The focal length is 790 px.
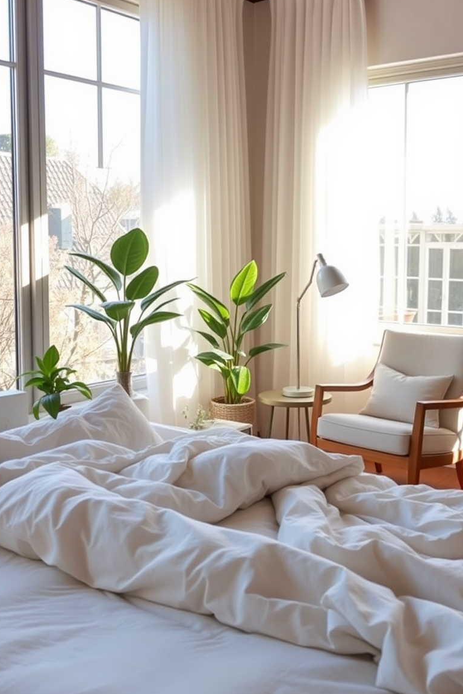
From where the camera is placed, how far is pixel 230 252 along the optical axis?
4.80 m

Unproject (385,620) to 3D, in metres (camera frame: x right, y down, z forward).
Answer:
(0.27, 0.47, 1.39)

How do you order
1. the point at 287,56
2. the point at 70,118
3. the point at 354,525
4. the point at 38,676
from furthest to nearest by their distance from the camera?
1. the point at 287,56
2. the point at 70,118
3. the point at 354,525
4. the point at 38,676

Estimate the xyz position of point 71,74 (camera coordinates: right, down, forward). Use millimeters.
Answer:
(-817, -1390, 3992)

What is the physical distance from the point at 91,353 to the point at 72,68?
1.47m

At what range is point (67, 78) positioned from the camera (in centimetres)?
397

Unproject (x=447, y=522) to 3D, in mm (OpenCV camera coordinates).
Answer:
(514, 419, 1908)

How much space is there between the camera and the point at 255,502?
218cm

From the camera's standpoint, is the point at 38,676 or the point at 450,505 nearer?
the point at 38,676

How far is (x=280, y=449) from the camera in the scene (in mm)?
2220

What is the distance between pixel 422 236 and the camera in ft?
15.4

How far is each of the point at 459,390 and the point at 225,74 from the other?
2.28 m

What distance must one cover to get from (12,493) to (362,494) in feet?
3.00

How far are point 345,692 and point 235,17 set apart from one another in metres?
4.26

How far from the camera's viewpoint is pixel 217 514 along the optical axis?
2.04m

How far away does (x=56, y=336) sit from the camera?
403 centimetres

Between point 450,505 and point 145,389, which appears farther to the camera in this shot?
point 145,389

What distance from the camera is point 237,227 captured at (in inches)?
190

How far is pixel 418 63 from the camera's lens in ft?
14.9

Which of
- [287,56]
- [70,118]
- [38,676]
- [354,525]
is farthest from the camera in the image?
[287,56]

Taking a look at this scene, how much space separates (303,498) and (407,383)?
2152mm

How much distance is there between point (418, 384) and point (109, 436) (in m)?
1.99

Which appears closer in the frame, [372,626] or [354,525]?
[372,626]
